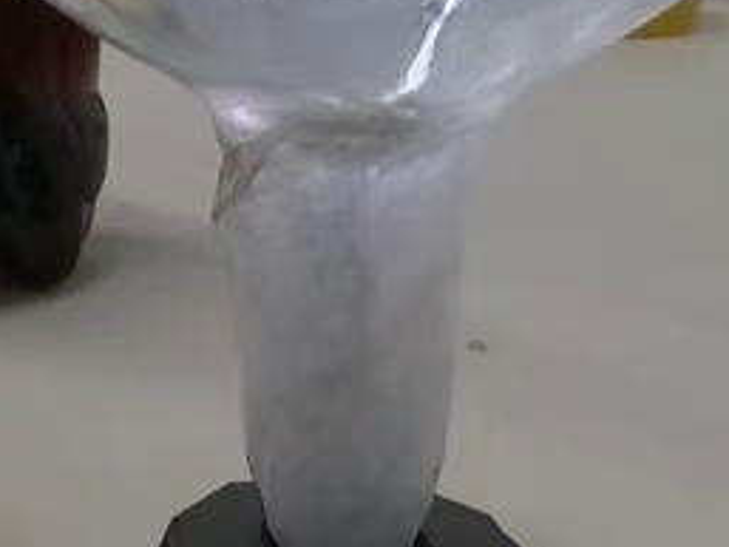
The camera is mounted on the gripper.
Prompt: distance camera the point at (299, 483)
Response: 0.075 meters.

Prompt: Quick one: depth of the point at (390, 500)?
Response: 0.076 meters.

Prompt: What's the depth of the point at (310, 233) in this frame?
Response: 0.072 meters.

